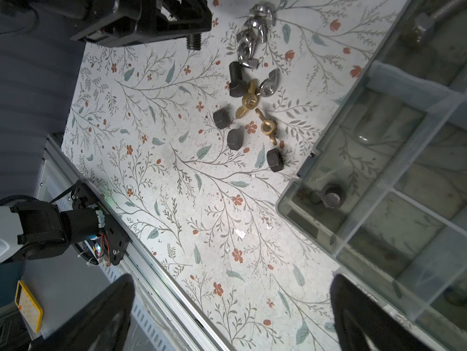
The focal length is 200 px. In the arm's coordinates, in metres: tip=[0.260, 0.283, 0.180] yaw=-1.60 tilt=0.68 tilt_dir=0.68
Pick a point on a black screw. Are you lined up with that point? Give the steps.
Black screw: at (235, 79)
Going straight down, the gripper lands at: (294, 218)
Error right in the image ≈ -0.068 m
Error up in the image ≈ 0.168 m
Image right, in the arm's axes = (cos(yaw), sin(yaw)) = (cos(-1.60), sin(-1.60)) = (-0.029, -1.000)
Image up, in the arm's axes = (-sin(yaw), cos(yaw)) = (1.000, -0.029)
Move = error right × image right + error up × image up = -0.068 × (-0.029, -1.000) + 0.168 × (1.000, -0.029) = (0.170, 0.063) m
Target = tip + move = (0.260, 0.283) + (0.170, 0.063) = (0.430, 0.346) m
Distance to move = √(0.170² + 0.063²) = 0.181 m
Lined up (within 0.02 m)? 0.181 ≥ 0.02, so no
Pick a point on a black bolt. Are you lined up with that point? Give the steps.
Black bolt: at (332, 197)
Going straight down, the gripper lands at: (294, 218)
Error right in the image ≈ 0.042 m
Error up in the image ≈ 0.030 m
Image right, in the arm's axes = (cos(yaw), sin(yaw)) = (cos(-1.60), sin(-1.60)) = (-0.029, -1.000)
Image up, in the arm's axes = (-sin(yaw), cos(yaw)) = (1.000, -0.029)
Move = error right × image right + error up × image up = 0.042 × (-0.029, -1.000) + 0.030 × (1.000, -0.029) = (0.029, -0.043) m
Target = tip + move = (0.260, 0.283) + (0.029, -0.043) = (0.289, 0.240) m
Distance to move = √(0.029² + (-0.043)²) = 0.052 m
Lined up (within 0.02 m)? 0.052 ≥ 0.02, so no
